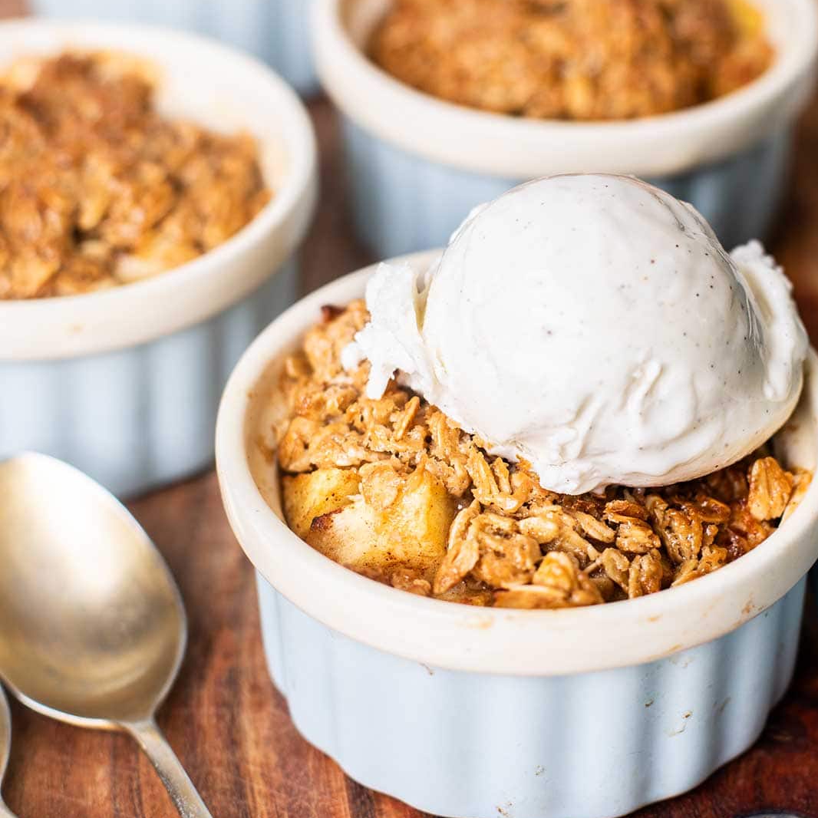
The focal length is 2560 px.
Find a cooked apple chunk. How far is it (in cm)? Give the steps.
Pixel: (371, 517)
Opposite edges: (285, 502), (449, 530)
Apparent size = √((449 - 285)² + (530 - 502)²) = 166 px
Real size ≈ 2.5 cm
Distance from the camera = focal length · real size / apparent size = 2560 · 2.5 / 166 = 38.6 cm
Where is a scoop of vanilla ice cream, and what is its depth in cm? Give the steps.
Pixel: (591, 336)
Opposite edges: (367, 300), (802, 363)
Apparent size = √((802 - 367)² + (363 - 300)²) = 440 px
Real size ≈ 6.4 cm
Distance from the camera = focal length · real size / apparent size = 2560 · 6.4 / 440 = 37.2 cm
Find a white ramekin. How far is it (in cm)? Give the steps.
Pixel: (507, 664)
Opposite edges: (261, 605), (786, 681)
Apparent size = √((786 - 261)² + (681 - 605)²) = 530 px
Real size ≈ 7.8 cm
Distance from the camera = focal length · real size / apparent size = 2560 · 7.8 / 530 = 37.7 cm
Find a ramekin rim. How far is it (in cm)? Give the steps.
Pixel: (503, 625)
Opposite edges: (229, 517), (790, 588)
Apparent size = √((790 - 229)² + (588 - 517)²) = 565 px
Real size ≈ 8.0 cm
Distance from the camera = focal length · real size / apparent size = 2560 · 8.0 / 565 = 36.2 cm
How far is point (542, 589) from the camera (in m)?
0.366
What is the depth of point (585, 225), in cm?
37.1
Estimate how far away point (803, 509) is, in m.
0.376
